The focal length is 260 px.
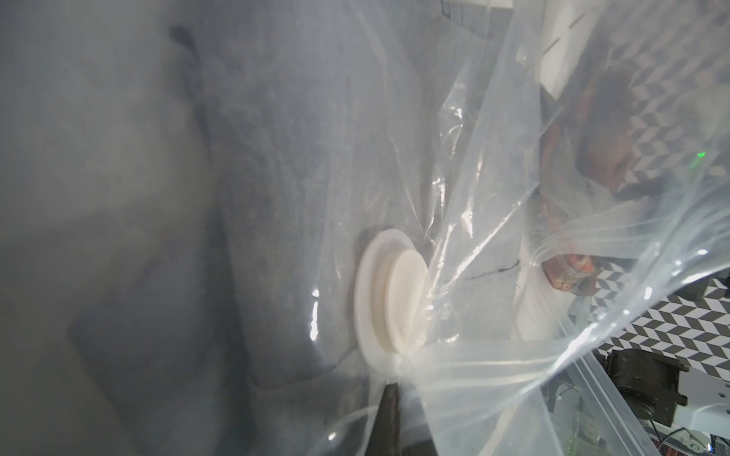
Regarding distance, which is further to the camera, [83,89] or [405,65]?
[405,65]

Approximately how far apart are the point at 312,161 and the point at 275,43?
0.083ft

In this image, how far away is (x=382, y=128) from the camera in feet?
0.279

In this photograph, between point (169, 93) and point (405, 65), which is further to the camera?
point (405, 65)

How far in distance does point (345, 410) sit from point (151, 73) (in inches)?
4.42

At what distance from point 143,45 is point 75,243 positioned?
40 mm

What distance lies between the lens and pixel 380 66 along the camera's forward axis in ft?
0.264

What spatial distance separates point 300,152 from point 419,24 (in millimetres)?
72

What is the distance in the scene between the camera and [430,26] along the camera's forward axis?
99 mm

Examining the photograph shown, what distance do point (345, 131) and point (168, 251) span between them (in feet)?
0.170

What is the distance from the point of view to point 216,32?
5.4cm

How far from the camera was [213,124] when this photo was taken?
0.056 m

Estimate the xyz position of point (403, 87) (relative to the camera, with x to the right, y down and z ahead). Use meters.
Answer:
(0.012, -0.047, 0.091)

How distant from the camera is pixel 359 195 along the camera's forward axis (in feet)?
0.269

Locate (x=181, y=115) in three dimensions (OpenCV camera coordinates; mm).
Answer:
(-40, -23, 54)

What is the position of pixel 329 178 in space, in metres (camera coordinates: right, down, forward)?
(-0.011, -0.013, 0.071)

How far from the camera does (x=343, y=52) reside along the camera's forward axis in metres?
0.069

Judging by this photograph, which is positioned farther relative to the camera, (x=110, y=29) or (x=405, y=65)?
(x=405, y=65)

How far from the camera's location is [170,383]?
6.5 centimetres

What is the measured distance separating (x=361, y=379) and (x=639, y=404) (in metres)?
0.454

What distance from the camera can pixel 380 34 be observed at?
0.262 ft
